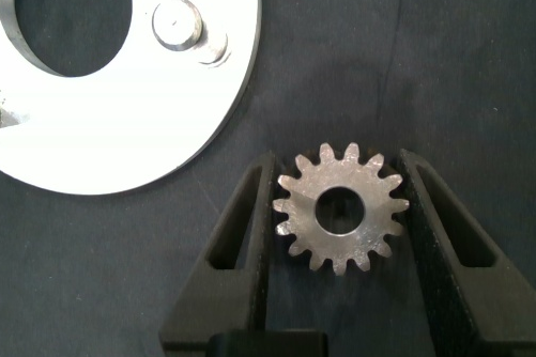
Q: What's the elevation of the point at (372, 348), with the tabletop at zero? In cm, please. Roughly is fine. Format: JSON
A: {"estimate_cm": 0}
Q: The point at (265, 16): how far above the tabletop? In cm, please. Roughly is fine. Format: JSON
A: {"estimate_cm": 0}
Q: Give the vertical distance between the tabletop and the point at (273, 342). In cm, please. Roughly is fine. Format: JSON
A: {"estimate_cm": 8}
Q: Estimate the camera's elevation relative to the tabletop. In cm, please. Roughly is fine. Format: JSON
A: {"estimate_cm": 13}
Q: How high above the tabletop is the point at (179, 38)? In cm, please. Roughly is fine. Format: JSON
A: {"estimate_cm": 3}
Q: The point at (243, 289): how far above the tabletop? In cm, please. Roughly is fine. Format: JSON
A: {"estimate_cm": 6}
